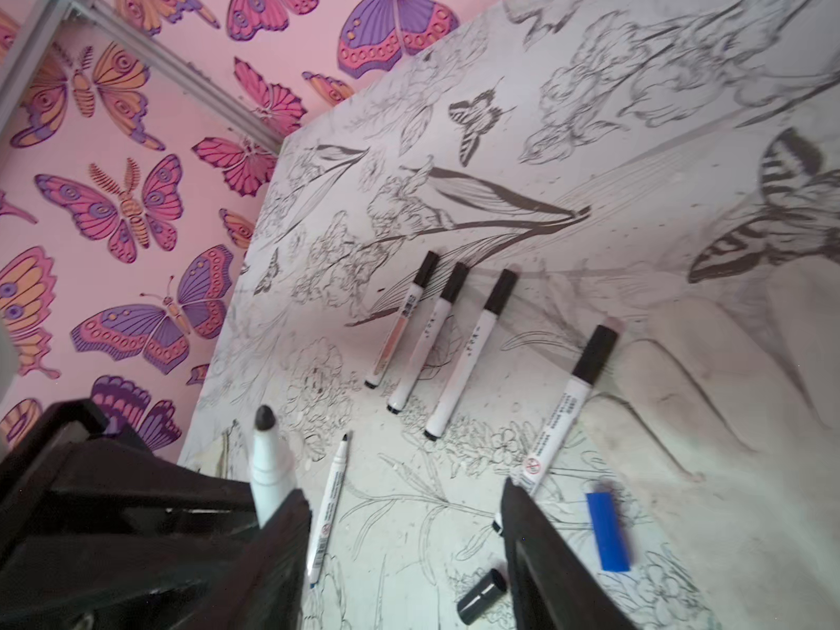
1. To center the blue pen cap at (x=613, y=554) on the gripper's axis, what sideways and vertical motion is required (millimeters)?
You'd move 108 mm right and 100 mm down.
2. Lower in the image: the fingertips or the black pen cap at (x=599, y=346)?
The fingertips are lower in the image.
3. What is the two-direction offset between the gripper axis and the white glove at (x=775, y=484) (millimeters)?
Shift 163 mm right and 46 mm down.
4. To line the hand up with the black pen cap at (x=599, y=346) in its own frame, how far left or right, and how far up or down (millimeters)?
Go 118 mm right and 28 mm down.
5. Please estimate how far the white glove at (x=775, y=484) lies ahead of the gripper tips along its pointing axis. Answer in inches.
It's 2 in.
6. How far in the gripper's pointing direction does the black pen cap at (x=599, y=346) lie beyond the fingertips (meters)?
0.12 m along the approach axis.
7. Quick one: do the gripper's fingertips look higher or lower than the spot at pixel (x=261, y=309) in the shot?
The gripper's fingertips are lower in the shot.
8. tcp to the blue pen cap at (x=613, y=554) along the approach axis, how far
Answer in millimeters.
49 mm along the approach axis.
